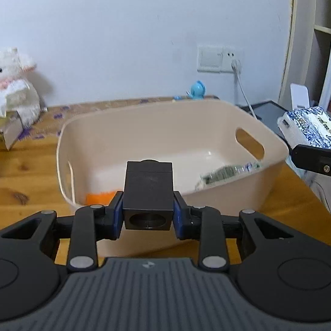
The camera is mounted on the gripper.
- teleop here, will the black block at (149, 196) fit between the pads at 8 centimetres open? (Y/N)
- Y.
- From end to end, how long is the black block at (149, 196), in cm?
- My estimate is 4.6 centimetres.
- Measure the tub at (262, 186) to the black block at (149, 196), straight line. (in cm)
- Roughly 19.8 centimetres in a straight line.
